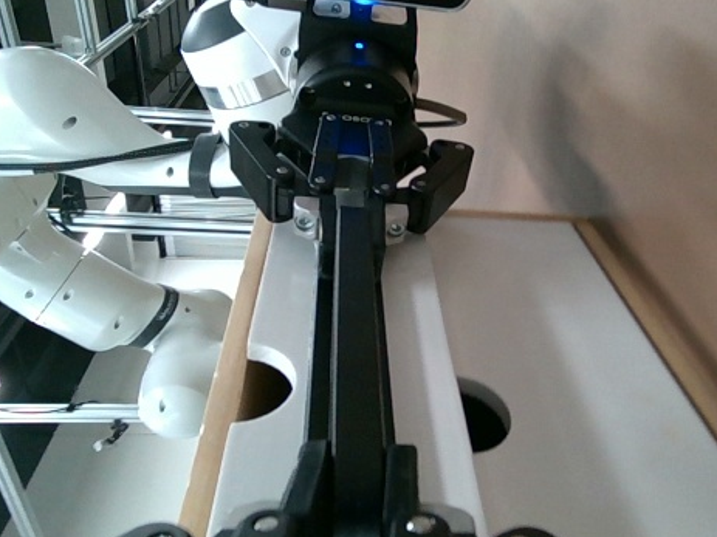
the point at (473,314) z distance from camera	27.2 centimeters.
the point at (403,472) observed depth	14.2 centimeters.
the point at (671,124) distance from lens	28.1 centimeters.
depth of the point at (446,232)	33.8 centimeters.
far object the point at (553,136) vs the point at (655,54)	The point at (553,136).
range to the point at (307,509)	12.9 centimeters.
